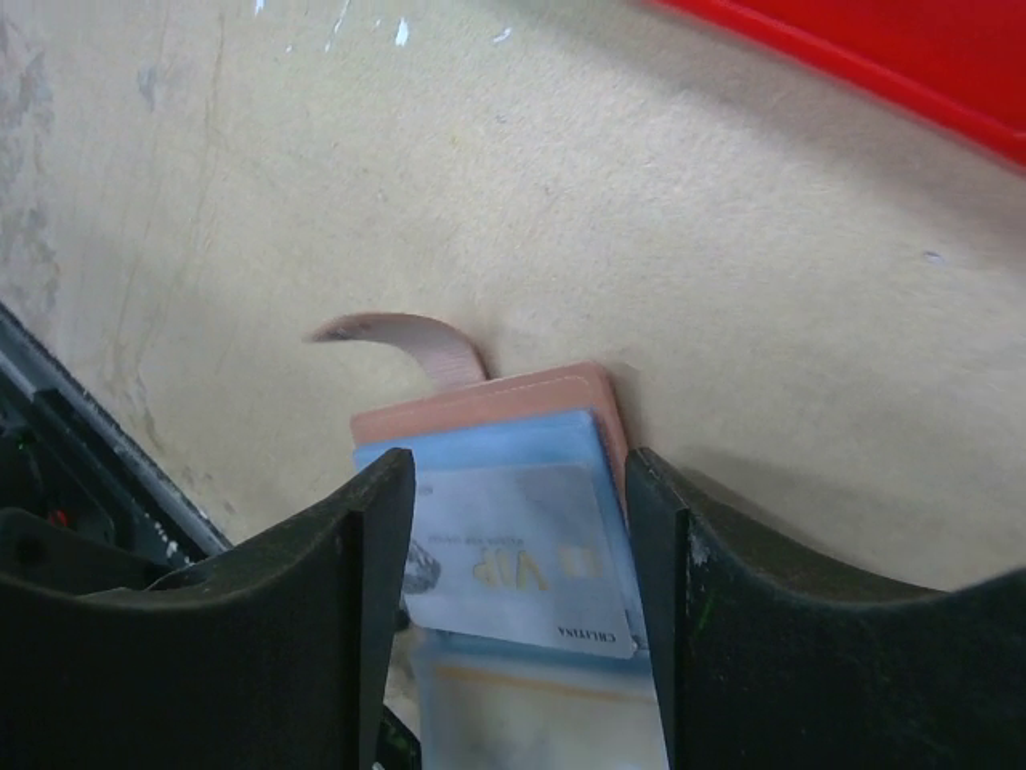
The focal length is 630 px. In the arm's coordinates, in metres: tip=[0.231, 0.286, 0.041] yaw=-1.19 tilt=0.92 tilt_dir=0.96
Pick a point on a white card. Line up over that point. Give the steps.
White card: at (507, 562)
Spot straight below the gripper: (555, 446)
Gap right in the picture ≈ -0.017 m
Gap up in the picture ≈ -0.037 m
Picture right, in the arm's axes = (cos(yaw), sin(yaw)) = (cos(-1.19), sin(-1.19)) = (0.372, -0.928)
Picture up, in the arm's axes = (-sin(yaw), cos(yaw)) = (0.928, 0.372)
Move = gap right × picture right + gap up × picture up = -0.017 × (0.372, -0.928) + (-0.037) × (0.928, 0.372) = (-0.041, 0.002) m
New position = tip + move = (0.231, 0.286) + (-0.041, 0.002) = (0.190, 0.288) m
Length of the move = √((-0.041)² + 0.002²) = 0.041 m
Lined up before moving (within 0.02 m)? 0.041 ≥ 0.02, so no
